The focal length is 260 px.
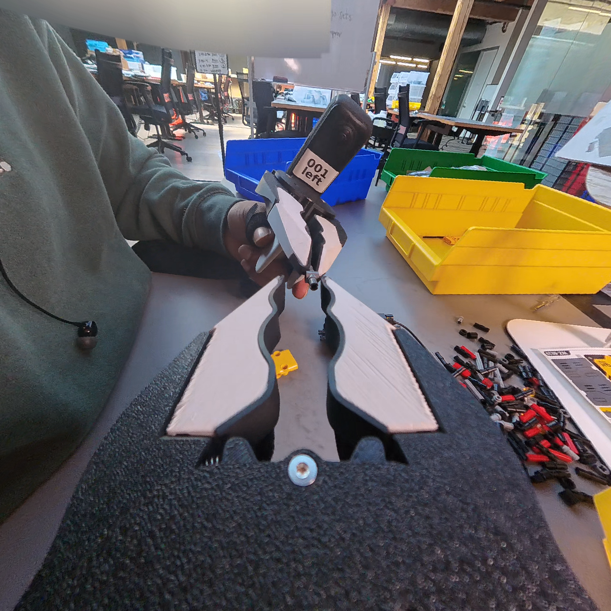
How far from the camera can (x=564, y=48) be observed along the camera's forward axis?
3755mm

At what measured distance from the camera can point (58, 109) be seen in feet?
0.66

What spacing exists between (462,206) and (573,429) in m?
0.39

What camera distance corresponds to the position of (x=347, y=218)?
544mm

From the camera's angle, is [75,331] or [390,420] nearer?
[390,420]

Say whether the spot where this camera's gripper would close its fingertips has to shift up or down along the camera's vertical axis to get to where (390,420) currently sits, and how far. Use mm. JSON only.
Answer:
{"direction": "down", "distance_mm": 44}

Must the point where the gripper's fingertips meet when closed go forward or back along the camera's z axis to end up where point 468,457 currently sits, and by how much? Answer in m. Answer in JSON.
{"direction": "back", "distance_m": 0.095}

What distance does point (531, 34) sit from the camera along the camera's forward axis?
13.622 ft

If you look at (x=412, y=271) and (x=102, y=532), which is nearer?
(x=102, y=532)

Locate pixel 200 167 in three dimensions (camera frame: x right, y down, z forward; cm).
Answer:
(-129.3, -168.8, 314.3)

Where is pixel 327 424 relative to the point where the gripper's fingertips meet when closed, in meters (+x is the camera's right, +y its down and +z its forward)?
(0.018, 0.108, 0.048)

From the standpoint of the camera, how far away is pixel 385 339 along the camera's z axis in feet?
0.30

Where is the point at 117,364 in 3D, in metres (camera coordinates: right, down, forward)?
(-0.160, 0.050, 0.218)

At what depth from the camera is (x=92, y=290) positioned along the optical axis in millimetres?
227

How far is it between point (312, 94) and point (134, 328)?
122.88 inches

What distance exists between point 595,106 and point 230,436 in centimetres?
576.5

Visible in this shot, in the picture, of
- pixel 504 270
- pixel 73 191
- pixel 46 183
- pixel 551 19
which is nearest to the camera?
pixel 46 183

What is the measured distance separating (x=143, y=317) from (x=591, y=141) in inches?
19.15

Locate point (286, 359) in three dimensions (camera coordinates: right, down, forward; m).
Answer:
(-0.017, 0.050, 0.237)

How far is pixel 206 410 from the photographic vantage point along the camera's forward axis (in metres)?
0.07

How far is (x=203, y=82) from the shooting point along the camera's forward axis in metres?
4.48

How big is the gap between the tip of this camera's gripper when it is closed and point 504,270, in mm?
308

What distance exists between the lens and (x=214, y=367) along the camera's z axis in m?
0.08

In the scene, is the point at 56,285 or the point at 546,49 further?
the point at 546,49

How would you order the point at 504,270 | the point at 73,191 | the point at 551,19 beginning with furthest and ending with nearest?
the point at 551,19, the point at 504,270, the point at 73,191

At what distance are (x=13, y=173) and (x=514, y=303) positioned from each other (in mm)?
515

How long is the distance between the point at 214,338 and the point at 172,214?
303 millimetres
